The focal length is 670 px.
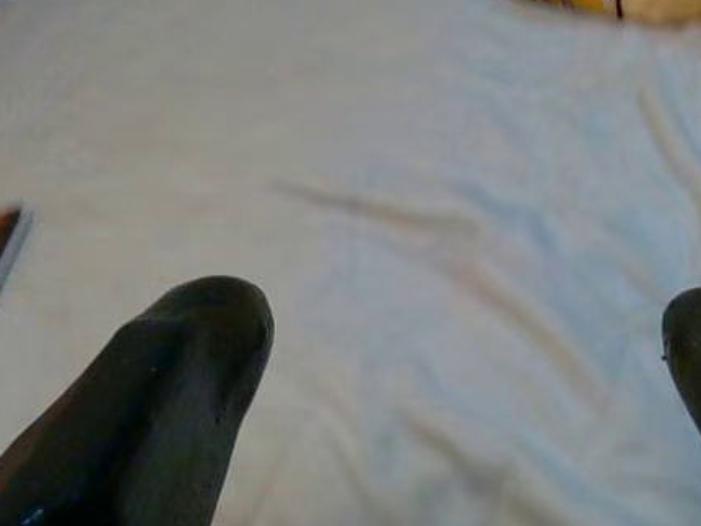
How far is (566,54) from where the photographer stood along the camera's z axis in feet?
1.607

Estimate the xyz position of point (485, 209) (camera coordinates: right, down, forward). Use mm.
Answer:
(85, -34, 410)

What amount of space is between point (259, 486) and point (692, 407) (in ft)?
0.947

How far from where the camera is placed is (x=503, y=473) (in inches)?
12.19

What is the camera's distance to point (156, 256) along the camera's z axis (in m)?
0.507

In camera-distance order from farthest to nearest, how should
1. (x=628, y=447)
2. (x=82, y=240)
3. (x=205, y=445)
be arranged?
(x=82, y=240) → (x=628, y=447) → (x=205, y=445)

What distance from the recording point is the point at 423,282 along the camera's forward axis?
0.388m

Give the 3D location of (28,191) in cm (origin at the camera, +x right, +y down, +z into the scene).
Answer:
(-30.7, -6.9, 66.1)

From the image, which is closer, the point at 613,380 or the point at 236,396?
the point at 236,396

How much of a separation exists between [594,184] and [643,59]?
0.130m

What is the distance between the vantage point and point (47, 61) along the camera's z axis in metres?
0.915

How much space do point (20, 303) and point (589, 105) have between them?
0.445 metres

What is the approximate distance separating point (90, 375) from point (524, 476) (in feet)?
0.890

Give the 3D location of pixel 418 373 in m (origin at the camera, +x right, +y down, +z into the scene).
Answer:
(0.037, 0.059, 0.350)

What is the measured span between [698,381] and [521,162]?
1.159 ft

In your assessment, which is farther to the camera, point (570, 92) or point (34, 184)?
point (34, 184)

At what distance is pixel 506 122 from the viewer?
46.2cm

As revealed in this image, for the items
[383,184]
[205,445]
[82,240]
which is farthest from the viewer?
[82,240]

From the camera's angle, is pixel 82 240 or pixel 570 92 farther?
pixel 82 240

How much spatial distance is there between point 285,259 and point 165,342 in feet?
1.217

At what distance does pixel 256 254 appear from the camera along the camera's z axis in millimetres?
463

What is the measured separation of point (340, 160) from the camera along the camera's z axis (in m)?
0.505

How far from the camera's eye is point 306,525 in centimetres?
33.3
